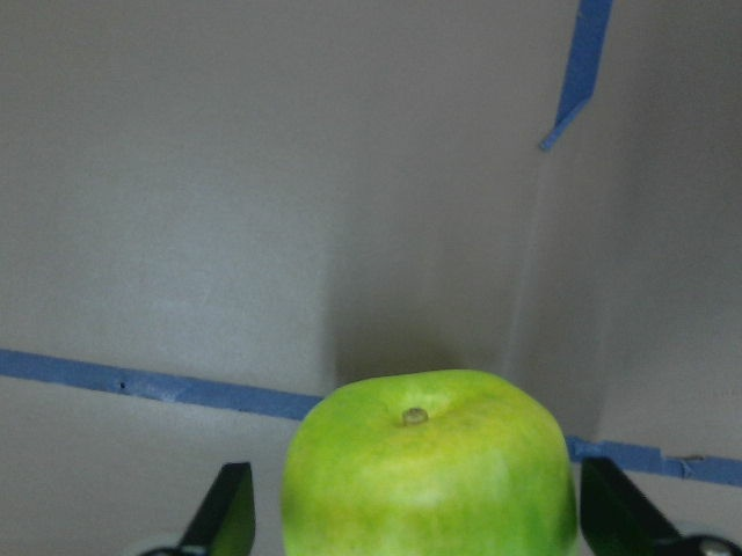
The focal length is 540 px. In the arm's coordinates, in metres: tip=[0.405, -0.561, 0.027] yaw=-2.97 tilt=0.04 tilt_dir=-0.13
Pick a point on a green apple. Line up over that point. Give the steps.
Green apple: at (436, 462)
Spot straight below the gripper: (413, 471)
Gap right in the image ≈ 0.005 m
Gap up in the image ≈ 0.015 m
Image right, in the arm's axes = (cos(yaw), sin(yaw)) = (cos(-2.97), sin(-2.97)) = (-0.985, -0.171)
Image up, in the arm's axes = (-sin(yaw), cos(yaw)) = (0.171, -0.985)
Move = gap right × image right + gap up × image up = 0.005 × (-0.985, -0.171) + 0.015 × (0.171, -0.985) = (-0.002, -0.016) m
Target = tip + move = (0.405, -0.561) + (-0.002, -0.016) = (0.403, -0.577) m
Distance to move = √((-0.002)² + (-0.016)²) = 0.016 m
Already lined up (within 0.02 m)? 0.016 < 0.02, so yes
